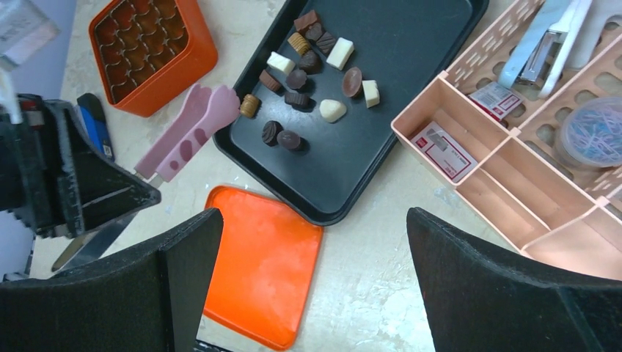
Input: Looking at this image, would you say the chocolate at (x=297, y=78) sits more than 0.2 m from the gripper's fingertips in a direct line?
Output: Yes.
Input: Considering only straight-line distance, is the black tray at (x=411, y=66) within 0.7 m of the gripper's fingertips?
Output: Yes.
